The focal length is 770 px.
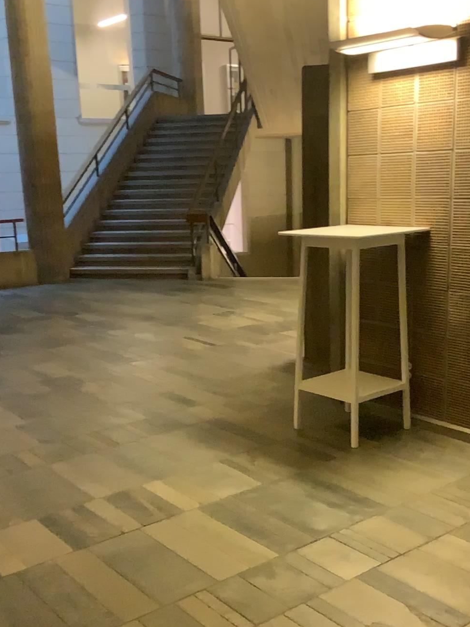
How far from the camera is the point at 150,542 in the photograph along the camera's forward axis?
3.18m

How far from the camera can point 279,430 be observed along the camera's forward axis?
14.8 ft

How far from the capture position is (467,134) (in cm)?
401

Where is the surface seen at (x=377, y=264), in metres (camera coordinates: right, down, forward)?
(0.83, -0.29, 4.50)

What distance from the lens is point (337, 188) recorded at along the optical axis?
4.84 metres

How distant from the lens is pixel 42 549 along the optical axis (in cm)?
314

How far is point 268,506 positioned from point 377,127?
2.31 m

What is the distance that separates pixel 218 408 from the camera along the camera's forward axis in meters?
4.91

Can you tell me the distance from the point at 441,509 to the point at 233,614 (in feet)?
3.98

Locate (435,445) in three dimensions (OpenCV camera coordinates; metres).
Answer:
(1.10, 0.72, 4.18)

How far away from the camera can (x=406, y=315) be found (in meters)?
4.47

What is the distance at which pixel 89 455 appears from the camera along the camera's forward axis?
13.7ft

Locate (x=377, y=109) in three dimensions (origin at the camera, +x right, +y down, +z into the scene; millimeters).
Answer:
(824, -1179, 4474)

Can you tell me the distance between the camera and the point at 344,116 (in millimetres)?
4663

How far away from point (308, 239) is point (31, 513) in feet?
6.73
